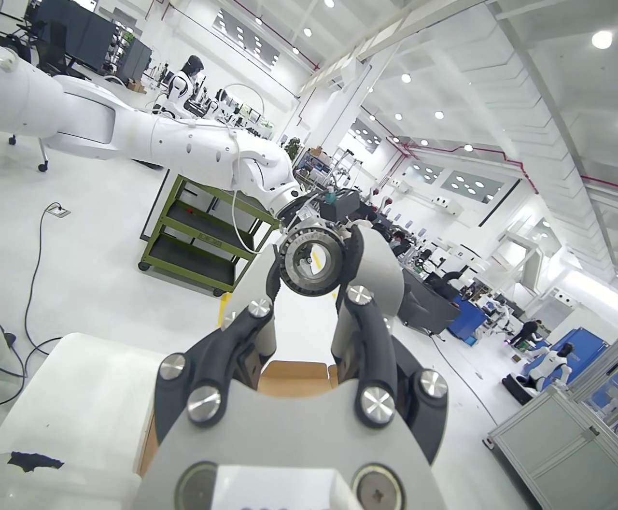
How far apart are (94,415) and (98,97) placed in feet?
1.831

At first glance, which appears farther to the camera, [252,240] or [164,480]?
[252,240]

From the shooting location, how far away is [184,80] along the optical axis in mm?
2618

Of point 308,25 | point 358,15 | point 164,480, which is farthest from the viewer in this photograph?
point 308,25

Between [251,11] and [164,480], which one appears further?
[251,11]

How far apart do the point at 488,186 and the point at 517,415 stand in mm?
6749

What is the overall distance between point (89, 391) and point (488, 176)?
8.791m

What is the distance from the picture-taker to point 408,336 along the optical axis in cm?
297.8

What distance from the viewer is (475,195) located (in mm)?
6708

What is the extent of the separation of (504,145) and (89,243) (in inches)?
287.69

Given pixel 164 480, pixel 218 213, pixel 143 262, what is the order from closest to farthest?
pixel 164 480, pixel 143 262, pixel 218 213

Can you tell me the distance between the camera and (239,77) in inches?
276.04

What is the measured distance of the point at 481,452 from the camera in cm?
180.7

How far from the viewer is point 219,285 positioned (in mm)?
1645

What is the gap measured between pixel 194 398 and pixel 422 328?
3984 mm

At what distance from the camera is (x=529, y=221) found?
233.48 inches

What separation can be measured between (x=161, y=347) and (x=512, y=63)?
5.587m

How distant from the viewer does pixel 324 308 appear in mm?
2419

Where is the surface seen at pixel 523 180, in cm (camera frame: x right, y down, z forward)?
(607.7, -175.9, 584.3)

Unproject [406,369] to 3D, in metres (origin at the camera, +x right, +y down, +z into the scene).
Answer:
(0.034, 0.040, 0.071)

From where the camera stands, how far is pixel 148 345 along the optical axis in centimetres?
113.1

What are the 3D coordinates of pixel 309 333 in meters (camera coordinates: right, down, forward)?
(0.064, 0.749, 1.944)

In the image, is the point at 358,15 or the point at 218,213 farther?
the point at 358,15
